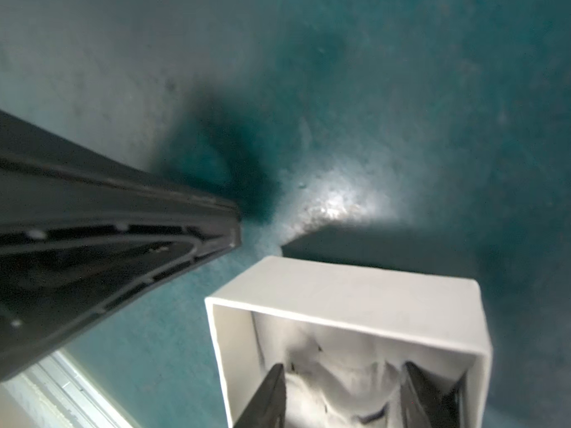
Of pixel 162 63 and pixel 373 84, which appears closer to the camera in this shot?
pixel 373 84

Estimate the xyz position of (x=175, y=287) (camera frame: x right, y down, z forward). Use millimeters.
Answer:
(-53, 34, 152)

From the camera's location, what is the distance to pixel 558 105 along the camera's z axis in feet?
0.185

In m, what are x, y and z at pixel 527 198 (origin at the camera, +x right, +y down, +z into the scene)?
(0.063, -0.004, 0.063)

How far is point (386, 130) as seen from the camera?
0.079m

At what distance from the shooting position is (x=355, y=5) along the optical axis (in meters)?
0.078

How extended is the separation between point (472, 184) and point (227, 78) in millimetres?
88

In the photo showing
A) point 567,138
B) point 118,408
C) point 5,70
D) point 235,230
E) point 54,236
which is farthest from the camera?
point 118,408

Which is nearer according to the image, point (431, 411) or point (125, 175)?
point (431, 411)

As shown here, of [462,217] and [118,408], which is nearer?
[462,217]

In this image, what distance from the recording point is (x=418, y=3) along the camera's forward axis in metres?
0.069

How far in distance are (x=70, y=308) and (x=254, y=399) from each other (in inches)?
2.37

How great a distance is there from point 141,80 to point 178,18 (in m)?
0.030

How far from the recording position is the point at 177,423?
18.5 centimetres

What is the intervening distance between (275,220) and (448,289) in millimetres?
64

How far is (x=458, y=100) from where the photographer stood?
0.068 m

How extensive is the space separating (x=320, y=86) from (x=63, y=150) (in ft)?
0.233

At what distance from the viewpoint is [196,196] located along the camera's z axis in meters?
0.097

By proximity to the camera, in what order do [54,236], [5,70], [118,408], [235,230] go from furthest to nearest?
[118,408], [5,70], [235,230], [54,236]

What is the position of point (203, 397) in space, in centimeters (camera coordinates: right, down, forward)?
(-4.4, 9.5, 16.3)

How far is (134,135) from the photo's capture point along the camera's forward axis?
0.140 meters

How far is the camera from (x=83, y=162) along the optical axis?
86 mm

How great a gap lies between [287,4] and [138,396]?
0.746ft
